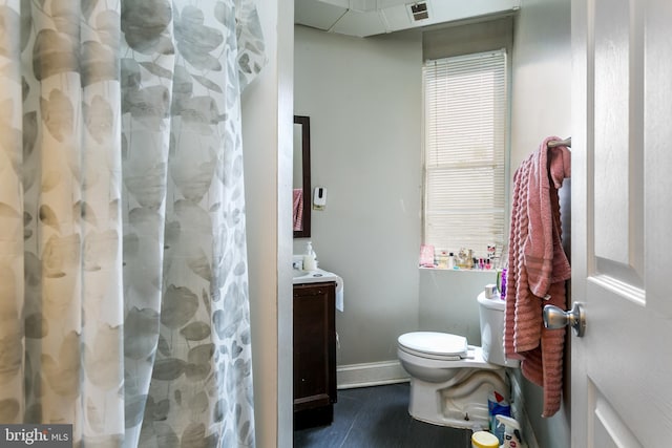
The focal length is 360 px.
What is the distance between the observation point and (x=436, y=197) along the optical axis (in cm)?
276

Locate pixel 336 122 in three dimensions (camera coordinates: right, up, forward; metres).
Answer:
(0.00, 0.74, 2.61)

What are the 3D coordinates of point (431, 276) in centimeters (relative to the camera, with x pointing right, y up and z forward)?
(71, -39, 268)

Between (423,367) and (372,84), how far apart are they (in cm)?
199

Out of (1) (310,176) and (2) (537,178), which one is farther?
(1) (310,176)

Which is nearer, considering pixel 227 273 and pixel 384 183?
pixel 227 273

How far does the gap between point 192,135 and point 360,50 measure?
233 centimetres

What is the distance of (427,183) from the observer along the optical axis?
278 centimetres

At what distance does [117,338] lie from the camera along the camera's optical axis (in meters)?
0.49

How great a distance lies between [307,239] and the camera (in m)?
2.53

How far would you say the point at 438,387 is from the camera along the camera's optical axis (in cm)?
217

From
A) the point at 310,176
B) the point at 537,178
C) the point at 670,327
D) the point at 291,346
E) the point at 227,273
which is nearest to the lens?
the point at 670,327

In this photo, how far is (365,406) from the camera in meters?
2.34

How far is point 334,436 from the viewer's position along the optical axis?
78.9 inches

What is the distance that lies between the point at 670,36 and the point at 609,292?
42cm

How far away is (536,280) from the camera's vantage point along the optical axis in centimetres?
134

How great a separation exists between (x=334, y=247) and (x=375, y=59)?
1440 millimetres

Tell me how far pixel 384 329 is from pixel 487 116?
1759 millimetres

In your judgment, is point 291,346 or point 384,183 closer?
point 291,346

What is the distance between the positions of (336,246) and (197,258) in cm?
197

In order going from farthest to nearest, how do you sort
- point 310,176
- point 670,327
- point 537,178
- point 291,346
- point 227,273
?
1. point 310,176
2. point 537,178
3. point 291,346
4. point 227,273
5. point 670,327

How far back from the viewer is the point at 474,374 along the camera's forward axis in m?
2.20

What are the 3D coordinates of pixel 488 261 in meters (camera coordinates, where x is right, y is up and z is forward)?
(1.11, -0.27, 2.58)
